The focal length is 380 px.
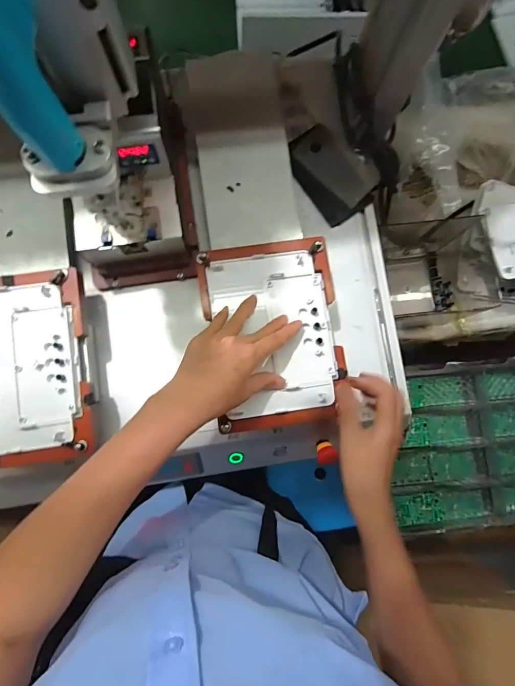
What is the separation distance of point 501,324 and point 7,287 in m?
0.757

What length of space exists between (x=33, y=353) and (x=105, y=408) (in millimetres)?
109

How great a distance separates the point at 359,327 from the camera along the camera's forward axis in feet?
1.713

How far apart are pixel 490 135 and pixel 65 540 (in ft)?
2.817

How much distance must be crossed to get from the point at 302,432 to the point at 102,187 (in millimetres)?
370

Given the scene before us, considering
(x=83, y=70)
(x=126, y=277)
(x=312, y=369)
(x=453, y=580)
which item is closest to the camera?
(x=83, y=70)

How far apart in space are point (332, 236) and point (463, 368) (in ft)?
1.681

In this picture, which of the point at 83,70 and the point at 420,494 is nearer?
the point at 83,70

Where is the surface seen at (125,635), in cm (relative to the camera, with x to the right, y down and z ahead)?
(-7.8, 17.4, 22.2)

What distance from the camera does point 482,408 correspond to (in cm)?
83.6

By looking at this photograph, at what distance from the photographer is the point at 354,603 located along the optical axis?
45.5 cm

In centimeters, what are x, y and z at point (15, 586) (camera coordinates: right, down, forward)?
(-18.0, 18.1, 27.7)

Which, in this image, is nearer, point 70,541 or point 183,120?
point 70,541

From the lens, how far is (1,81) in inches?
7.93

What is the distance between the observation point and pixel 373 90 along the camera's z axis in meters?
0.488

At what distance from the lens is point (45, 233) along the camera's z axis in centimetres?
48.7

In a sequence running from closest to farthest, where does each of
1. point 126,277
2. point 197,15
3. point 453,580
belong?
point 126,277
point 197,15
point 453,580

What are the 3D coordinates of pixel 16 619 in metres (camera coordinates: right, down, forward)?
(-0.175, 0.201, 0.271)

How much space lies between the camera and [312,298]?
460mm

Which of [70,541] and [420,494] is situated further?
[420,494]

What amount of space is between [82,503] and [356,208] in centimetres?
48.4

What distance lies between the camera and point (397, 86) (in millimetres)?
454

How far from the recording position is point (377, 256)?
1.754ft
